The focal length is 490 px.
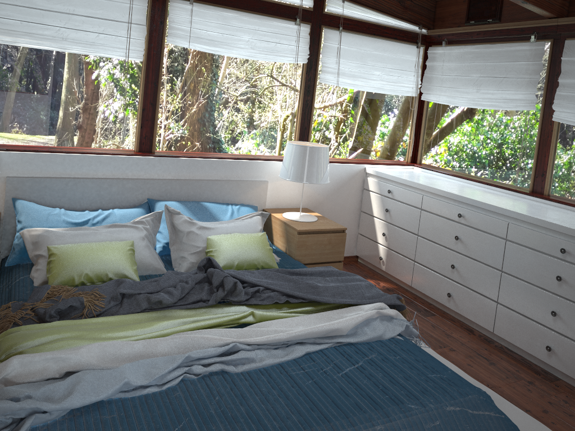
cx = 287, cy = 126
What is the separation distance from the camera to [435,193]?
3.77m

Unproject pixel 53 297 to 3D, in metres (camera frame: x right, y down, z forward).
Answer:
(-1.13, 0.82, 2.37)

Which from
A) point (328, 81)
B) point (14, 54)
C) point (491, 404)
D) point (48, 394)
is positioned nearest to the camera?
point (48, 394)

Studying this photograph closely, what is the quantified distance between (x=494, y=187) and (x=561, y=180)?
503 mm

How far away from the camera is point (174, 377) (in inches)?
74.7

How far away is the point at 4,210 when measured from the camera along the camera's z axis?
10.3ft

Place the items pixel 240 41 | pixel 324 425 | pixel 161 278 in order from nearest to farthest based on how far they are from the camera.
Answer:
1. pixel 324 425
2. pixel 161 278
3. pixel 240 41

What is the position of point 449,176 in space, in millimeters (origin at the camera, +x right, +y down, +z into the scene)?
(1454, 448, 4396)

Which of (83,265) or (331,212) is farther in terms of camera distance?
(331,212)

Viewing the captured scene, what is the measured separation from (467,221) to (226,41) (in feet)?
7.36

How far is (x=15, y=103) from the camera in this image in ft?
10.7

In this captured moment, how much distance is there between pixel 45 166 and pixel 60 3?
1102 millimetres

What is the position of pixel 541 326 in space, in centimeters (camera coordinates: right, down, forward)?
(152, 120, 293)

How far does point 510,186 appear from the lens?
3985 millimetres

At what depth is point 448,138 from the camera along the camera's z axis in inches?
181

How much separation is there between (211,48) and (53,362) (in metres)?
2.51

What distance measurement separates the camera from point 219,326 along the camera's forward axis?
2325 millimetres

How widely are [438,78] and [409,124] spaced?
1.82ft

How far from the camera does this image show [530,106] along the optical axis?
378 centimetres

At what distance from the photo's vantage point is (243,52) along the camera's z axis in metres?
3.96

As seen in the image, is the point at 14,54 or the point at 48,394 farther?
the point at 14,54

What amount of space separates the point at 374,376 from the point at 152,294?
1096mm

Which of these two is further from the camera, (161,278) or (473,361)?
(473,361)
